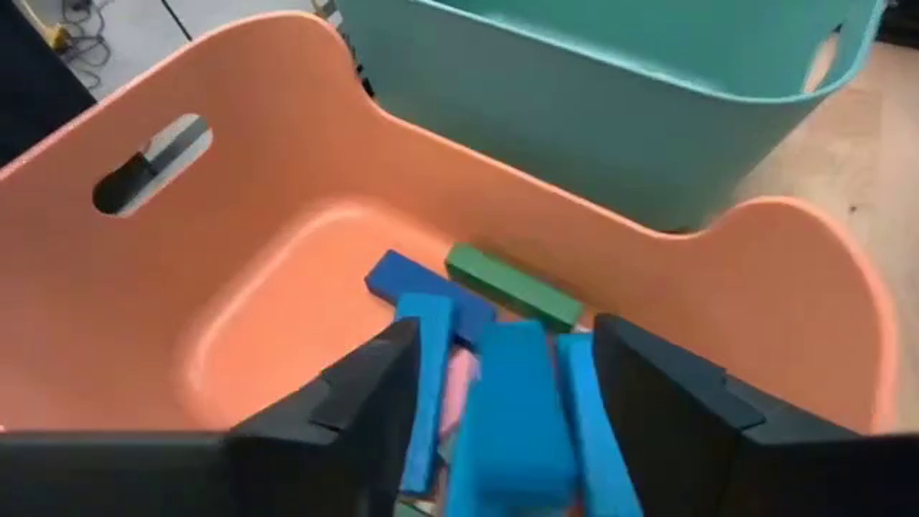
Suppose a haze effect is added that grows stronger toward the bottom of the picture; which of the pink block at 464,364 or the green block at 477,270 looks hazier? the pink block
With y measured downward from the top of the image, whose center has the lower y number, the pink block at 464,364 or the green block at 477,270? the green block
